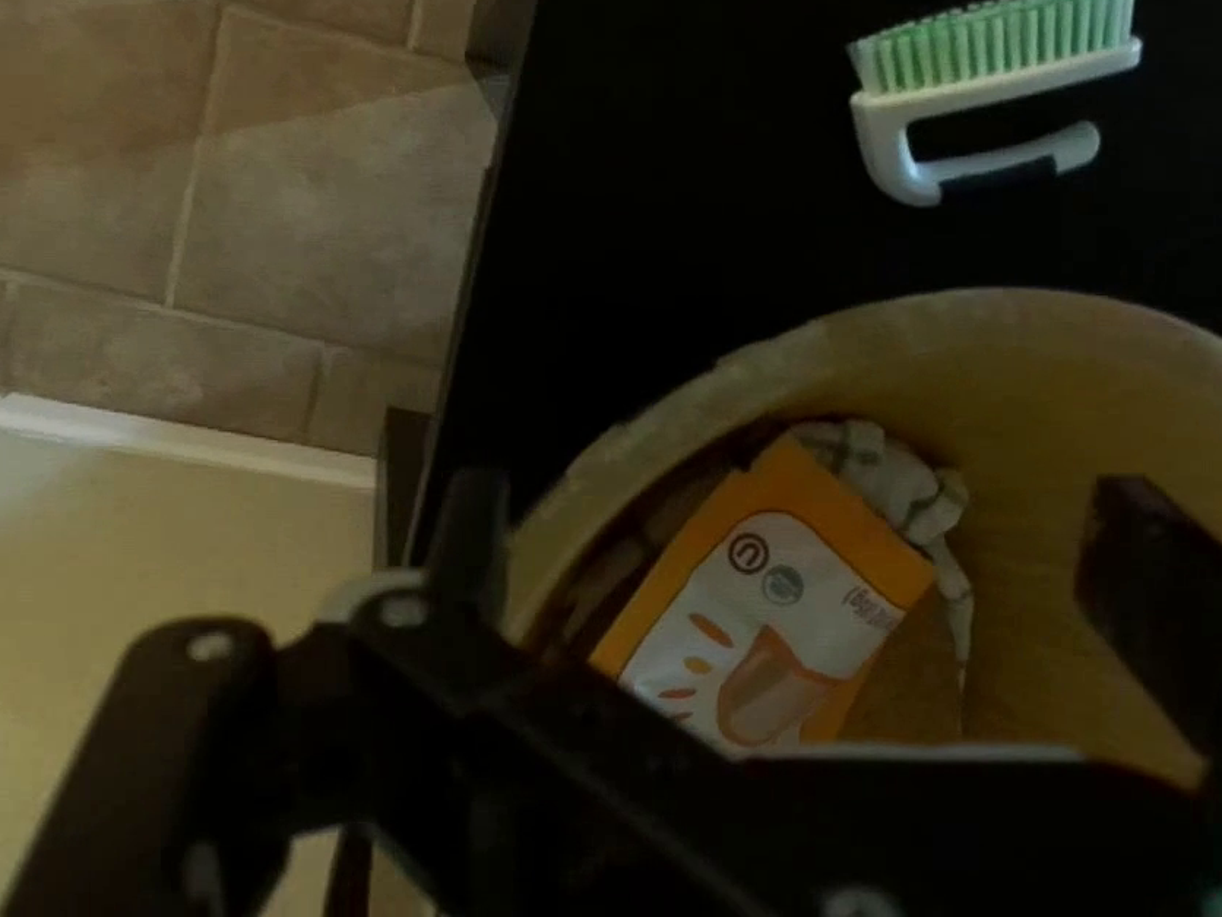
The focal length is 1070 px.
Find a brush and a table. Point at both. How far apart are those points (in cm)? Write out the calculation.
Brush: pixel (997, 84), depth ~ 39.1 cm
Table: pixel (700, 215), depth ~ 40.2 cm
Gap across the image ~ 11.6 cm
Depth gap = 40.2 - 39.1 = 1.1 cm
Distance = sqrt(gap across the image**2 + depth gap**2) = sqrt(11.6**2 + 1.1**2) = 11.7 cm
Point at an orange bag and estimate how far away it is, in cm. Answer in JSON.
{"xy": [769, 612], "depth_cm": 30.2}
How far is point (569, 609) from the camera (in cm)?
30.0
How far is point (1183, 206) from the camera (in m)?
0.433
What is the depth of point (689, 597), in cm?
29.9
